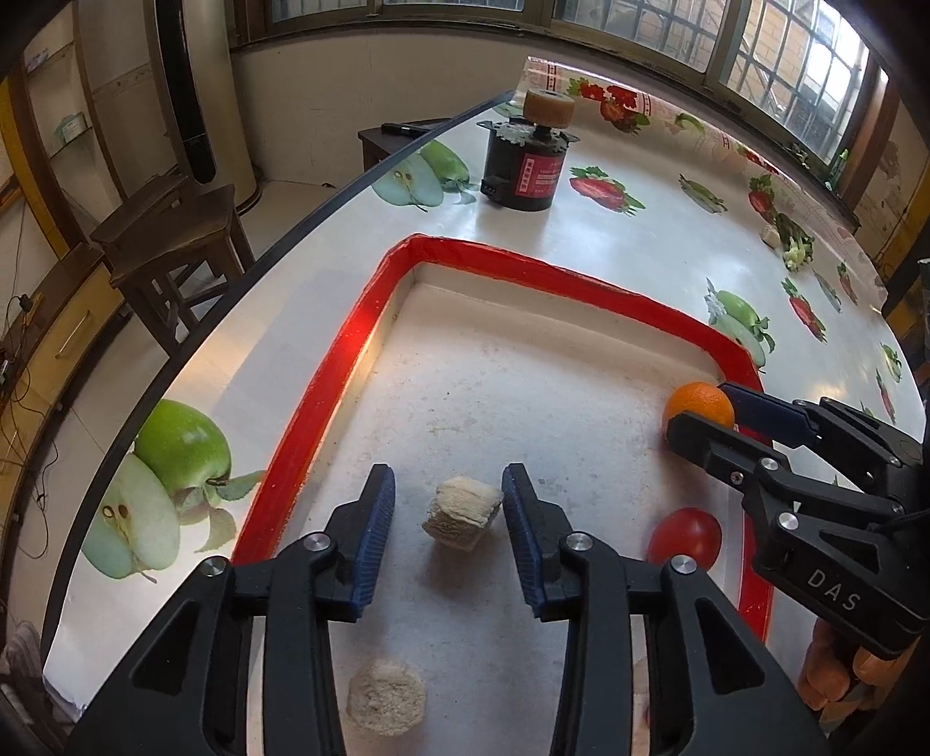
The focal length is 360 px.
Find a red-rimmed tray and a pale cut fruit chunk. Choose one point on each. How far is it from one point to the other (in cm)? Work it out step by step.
Red-rimmed tray: at (348, 361), depth ≈ 13.8 cm
Pale cut fruit chunk: at (462, 512), depth ≈ 10.8 cm
Gap across the image ≈ 6.6 cm
Depth gap = 13.8 − 10.8 = 3.0 cm
Straight-line distance = √(gap across the image² + depth gap²) = √(6.6² + 3.0²) = 7.2 cm
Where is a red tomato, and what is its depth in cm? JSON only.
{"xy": [686, 537], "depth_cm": 10.0}
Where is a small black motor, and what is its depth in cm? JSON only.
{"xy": [524, 168], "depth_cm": 21.2}
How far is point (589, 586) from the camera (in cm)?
6.2
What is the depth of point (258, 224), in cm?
141.8
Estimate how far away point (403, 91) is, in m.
1.049
